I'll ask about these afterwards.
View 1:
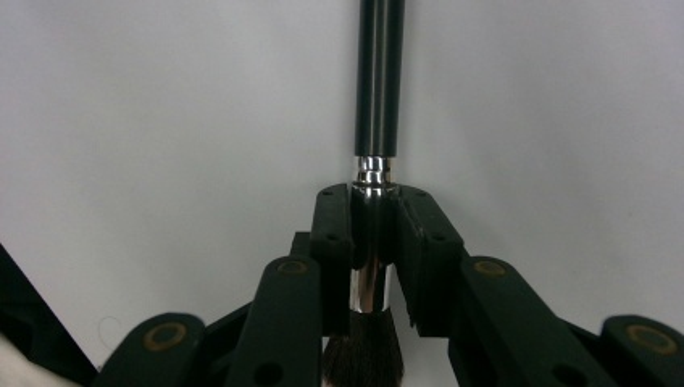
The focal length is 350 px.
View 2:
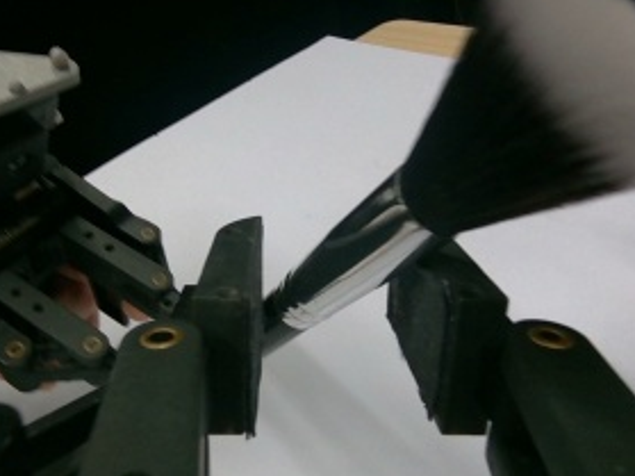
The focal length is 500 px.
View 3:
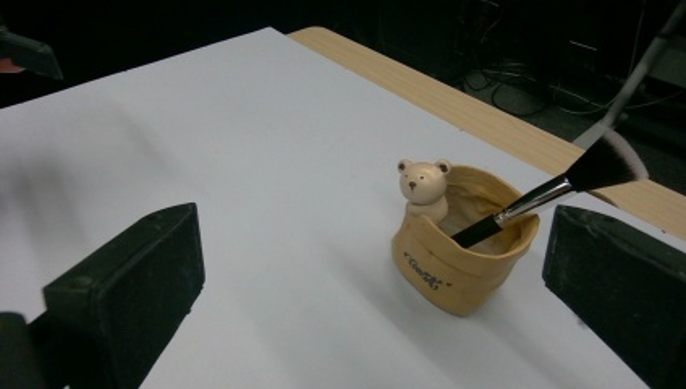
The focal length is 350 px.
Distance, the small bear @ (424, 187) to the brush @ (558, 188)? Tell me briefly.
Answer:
Straight line: 7.4 cm.
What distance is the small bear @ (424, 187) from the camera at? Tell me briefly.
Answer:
20.1 cm, roughly.
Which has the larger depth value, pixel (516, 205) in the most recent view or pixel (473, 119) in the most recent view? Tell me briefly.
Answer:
Probably pixel (473, 119) in the most recent view.
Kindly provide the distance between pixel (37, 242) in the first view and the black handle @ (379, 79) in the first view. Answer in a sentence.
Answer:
The distance is about 13.0 cm.
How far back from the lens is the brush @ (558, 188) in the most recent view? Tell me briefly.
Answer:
Estimated at 19.5 cm.
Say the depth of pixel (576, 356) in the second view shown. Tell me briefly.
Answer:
About 6.8 cm.
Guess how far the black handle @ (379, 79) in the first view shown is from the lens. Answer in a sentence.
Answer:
I'd estimate 8.0 cm.
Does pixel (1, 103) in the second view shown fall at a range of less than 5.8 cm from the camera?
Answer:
No
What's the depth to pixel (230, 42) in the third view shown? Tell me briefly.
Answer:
Close to 56.3 cm.
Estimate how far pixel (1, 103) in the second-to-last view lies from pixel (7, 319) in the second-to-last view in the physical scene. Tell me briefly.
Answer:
Best guess: 6.9 cm.
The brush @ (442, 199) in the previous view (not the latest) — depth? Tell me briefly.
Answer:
About 5.8 cm.
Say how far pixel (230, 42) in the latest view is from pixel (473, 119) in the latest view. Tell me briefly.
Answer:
39.4 cm
